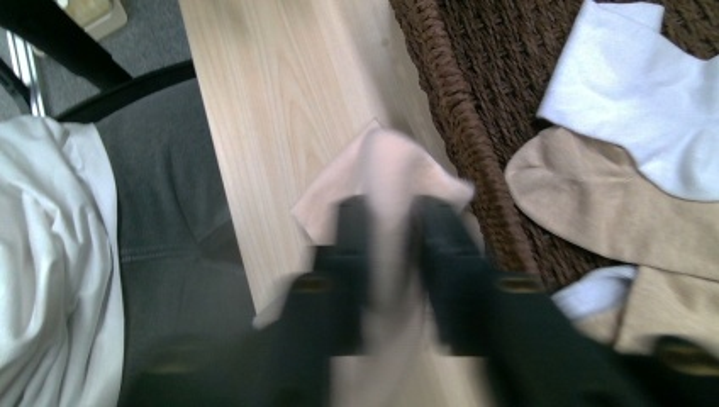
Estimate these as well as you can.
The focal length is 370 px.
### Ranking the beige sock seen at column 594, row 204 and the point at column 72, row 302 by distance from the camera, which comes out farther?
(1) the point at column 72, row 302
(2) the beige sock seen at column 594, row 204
1

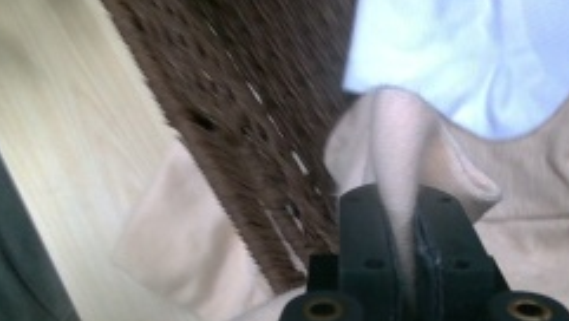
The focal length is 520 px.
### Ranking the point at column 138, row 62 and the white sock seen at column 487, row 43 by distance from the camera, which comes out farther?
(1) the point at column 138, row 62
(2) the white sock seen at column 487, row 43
2

